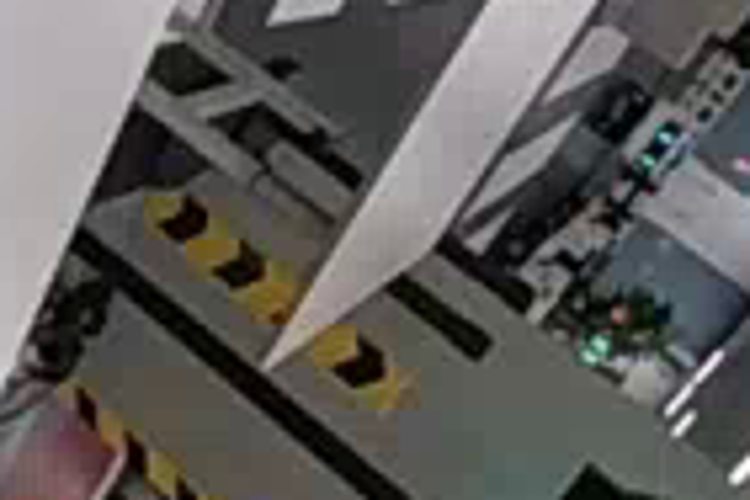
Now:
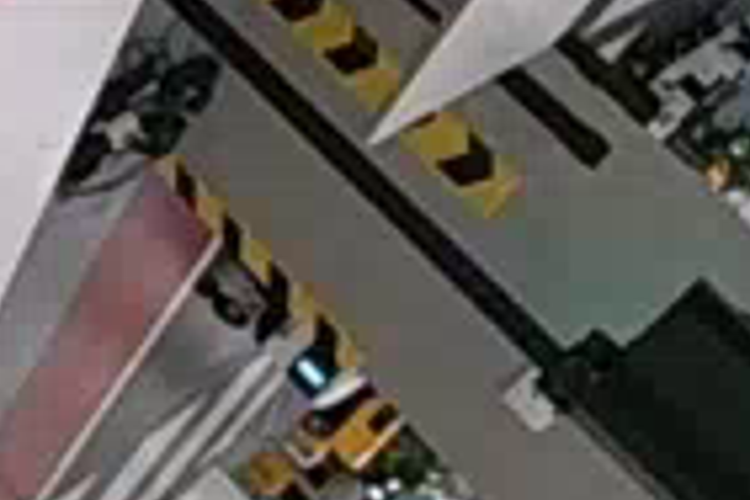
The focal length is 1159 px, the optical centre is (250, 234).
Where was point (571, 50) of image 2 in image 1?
[450, 251]
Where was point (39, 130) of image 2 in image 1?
out of view
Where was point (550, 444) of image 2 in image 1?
out of view
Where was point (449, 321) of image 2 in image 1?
out of view
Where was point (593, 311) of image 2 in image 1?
out of view
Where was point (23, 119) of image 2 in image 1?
out of view
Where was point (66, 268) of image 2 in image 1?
out of view
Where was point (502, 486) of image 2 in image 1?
out of view
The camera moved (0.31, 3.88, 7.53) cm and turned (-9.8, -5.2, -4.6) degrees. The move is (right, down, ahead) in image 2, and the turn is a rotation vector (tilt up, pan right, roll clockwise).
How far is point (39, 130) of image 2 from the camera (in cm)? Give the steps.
Match in image 1: out of view, so can't triangulate
Depth by eye ≈ 72.1 cm
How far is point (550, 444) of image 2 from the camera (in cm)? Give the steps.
Match in image 1: out of view, so can't triangulate
Depth by eye ≈ 273.8 cm
